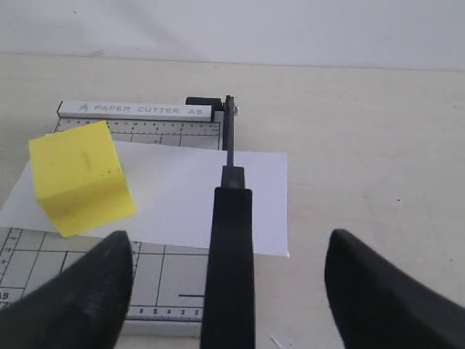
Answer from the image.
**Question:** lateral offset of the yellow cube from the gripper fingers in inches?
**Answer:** left by 4

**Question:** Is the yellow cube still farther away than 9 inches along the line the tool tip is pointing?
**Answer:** no

